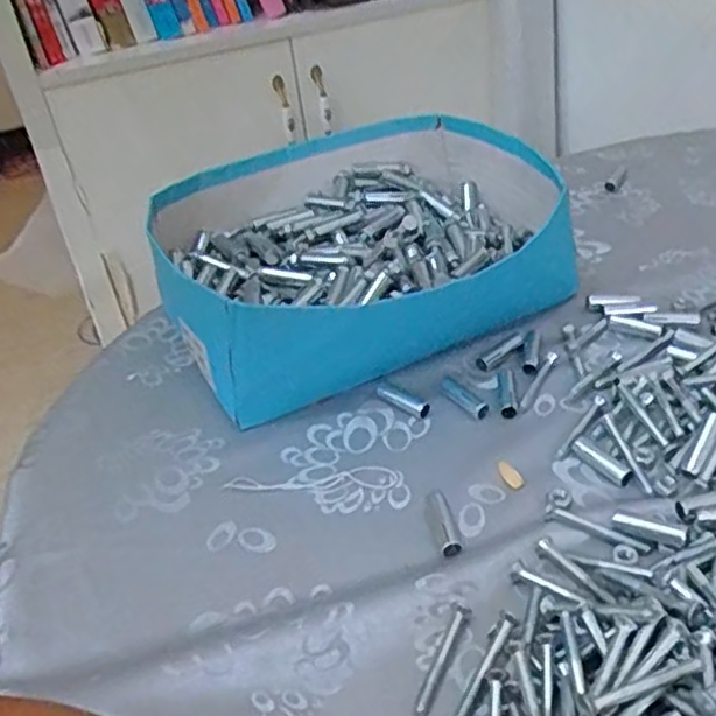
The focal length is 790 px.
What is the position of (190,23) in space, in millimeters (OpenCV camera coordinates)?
(-250, -501, 1189)

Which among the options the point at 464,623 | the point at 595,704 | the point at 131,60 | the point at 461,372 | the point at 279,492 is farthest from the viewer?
the point at 131,60

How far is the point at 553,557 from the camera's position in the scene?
414 millimetres

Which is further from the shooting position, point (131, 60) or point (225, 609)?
point (131, 60)

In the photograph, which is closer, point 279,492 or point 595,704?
point 595,704

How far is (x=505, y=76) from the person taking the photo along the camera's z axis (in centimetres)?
133.9

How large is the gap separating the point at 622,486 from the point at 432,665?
153 millimetres

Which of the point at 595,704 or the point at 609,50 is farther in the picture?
the point at 609,50

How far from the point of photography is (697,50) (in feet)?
3.51

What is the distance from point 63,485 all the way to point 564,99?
1.11 meters

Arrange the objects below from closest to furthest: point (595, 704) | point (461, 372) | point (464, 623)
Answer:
1. point (595, 704)
2. point (464, 623)
3. point (461, 372)

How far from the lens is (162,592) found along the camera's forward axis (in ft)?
1.42

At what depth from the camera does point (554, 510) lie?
1.416 feet

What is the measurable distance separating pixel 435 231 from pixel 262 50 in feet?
2.30

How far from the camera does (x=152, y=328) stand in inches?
24.95

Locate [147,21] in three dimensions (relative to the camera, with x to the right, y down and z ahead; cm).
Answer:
(-31.7, -50.9, 120.2)

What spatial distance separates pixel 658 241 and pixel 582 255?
70mm

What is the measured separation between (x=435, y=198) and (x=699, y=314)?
23.9 cm

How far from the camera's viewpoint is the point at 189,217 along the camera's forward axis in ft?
2.10

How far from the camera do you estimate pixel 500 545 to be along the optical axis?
42.8cm

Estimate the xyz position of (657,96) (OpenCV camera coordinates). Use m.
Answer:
(0.459, -0.402, 1.177)

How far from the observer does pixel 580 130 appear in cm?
131.5

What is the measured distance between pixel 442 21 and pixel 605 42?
267 millimetres
